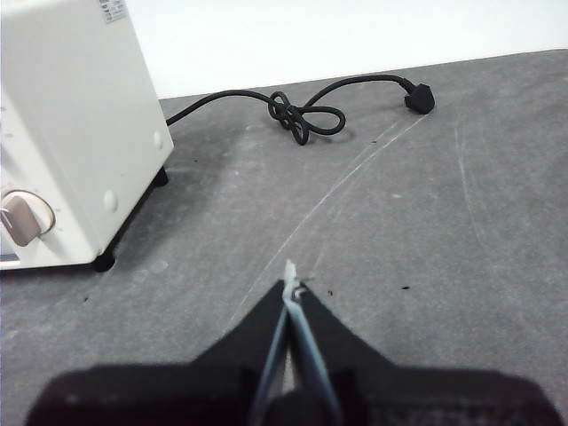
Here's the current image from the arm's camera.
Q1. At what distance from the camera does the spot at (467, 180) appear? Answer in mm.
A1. 378

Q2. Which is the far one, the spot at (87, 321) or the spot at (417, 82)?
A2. spot at (417, 82)

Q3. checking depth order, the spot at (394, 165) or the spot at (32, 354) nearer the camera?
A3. spot at (32, 354)

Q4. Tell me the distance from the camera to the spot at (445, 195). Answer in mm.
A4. 364

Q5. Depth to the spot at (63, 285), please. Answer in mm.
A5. 337

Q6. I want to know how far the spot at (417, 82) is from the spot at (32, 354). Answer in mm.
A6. 591

